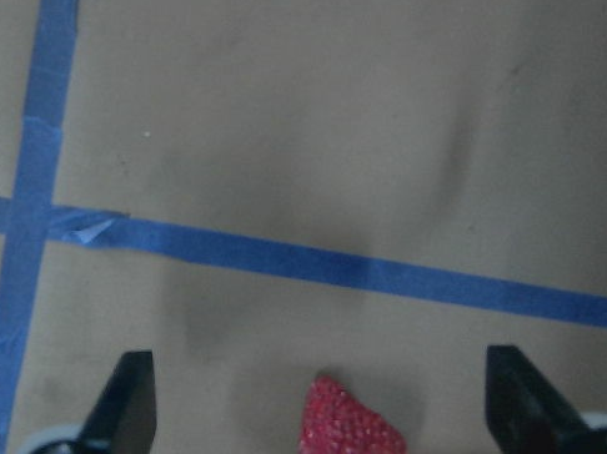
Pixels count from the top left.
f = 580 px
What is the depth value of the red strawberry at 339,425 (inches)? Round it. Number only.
6
